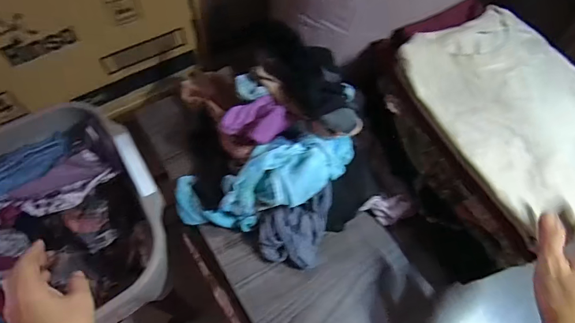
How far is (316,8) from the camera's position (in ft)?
1.722

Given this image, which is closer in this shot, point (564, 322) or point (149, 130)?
point (564, 322)

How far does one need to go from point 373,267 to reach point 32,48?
608mm

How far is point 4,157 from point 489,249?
0.753m

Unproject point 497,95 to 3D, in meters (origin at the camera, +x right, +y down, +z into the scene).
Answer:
(0.264, -0.083, 0.474)

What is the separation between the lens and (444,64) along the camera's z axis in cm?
49.8

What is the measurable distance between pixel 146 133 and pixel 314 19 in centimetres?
33.3

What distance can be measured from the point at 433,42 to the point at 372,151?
19.1 cm

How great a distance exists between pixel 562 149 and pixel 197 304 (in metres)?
1.043

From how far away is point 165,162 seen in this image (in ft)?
2.020

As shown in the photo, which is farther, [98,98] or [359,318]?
[98,98]

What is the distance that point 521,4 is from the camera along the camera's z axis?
0.752 metres

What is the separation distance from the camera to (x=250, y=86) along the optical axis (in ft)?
1.831

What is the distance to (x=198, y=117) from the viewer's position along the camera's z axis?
2.082 ft

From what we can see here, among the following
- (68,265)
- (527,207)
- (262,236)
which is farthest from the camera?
(68,265)

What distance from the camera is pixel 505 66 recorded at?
0.492 meters

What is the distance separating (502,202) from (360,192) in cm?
20.1

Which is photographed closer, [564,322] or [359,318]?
[564,322]

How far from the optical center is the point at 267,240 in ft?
1.751

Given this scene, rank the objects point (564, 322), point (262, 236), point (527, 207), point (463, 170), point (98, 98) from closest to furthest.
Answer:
point (564, 322) < point (527, 207) < point (463, 170) < point (262, 236) < point (98, 98)

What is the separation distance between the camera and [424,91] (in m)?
0.490

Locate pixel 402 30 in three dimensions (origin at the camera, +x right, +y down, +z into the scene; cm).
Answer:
(16.8, -19.0, 54.8)

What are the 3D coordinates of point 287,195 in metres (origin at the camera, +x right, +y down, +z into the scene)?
(0.000, 0.045, 0.491)
